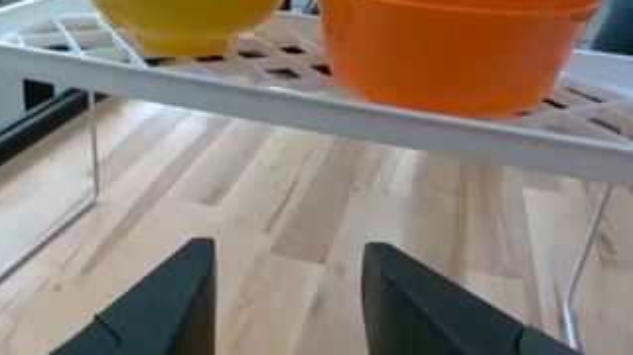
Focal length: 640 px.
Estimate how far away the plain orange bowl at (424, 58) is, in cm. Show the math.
Actual size ≈ 9.7 cm
Edges: (325, 43), (563, 63)
Size in pixels = sqrt((563 - 325)^2 + (63 - 43)^2) = 239 px
Depth = focal length * actual size / size in pixels = 640 * 9.7 / 239 = 26.0 cm
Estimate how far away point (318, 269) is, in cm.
41.4
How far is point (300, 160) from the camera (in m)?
0.556
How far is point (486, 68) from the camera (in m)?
0.237
